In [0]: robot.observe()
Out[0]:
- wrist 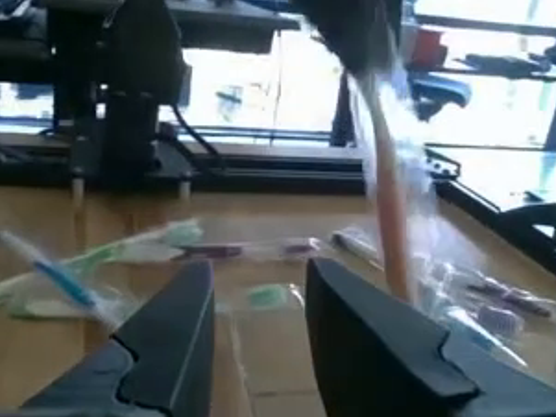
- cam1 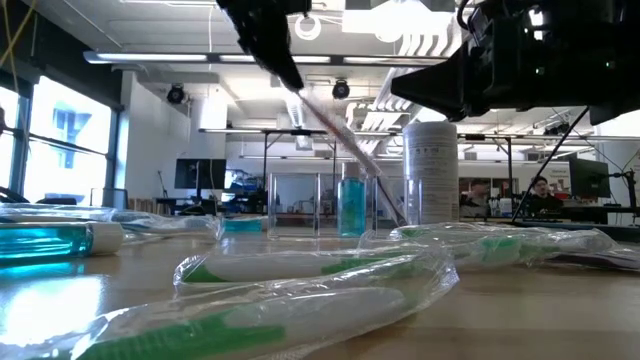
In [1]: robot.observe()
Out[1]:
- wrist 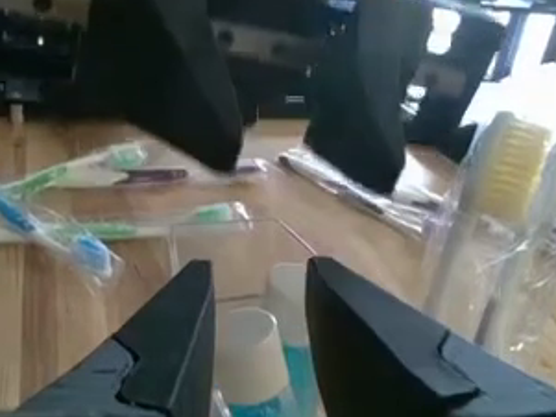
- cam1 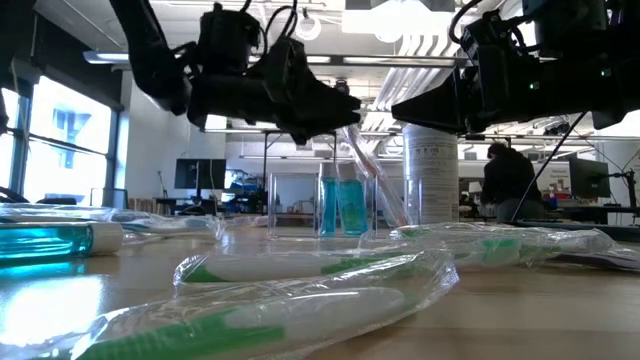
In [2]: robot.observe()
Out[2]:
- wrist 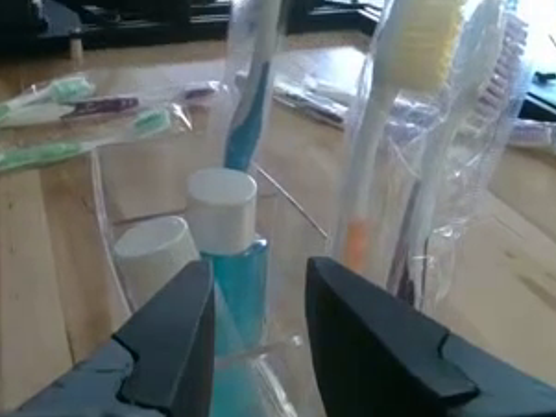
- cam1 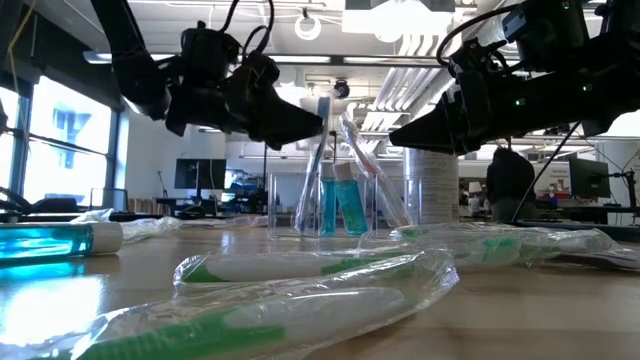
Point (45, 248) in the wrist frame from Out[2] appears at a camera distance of 305 mm.
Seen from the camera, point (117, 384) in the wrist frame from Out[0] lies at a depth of 61 mm.
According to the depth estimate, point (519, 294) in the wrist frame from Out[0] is 498 mm from the camera.
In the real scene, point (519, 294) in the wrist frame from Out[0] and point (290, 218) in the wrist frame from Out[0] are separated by 210 mm, point to point.
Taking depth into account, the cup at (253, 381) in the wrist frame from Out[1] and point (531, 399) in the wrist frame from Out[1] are 128 mm apart.
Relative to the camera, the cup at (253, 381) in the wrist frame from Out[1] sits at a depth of 182 mm.
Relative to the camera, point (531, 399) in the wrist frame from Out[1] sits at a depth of 62 mm.
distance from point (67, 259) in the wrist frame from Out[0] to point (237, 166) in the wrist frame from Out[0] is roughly 279 mm
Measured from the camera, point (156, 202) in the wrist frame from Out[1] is 443 mm away.
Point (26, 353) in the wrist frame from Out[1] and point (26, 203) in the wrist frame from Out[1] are 141 mm apart.
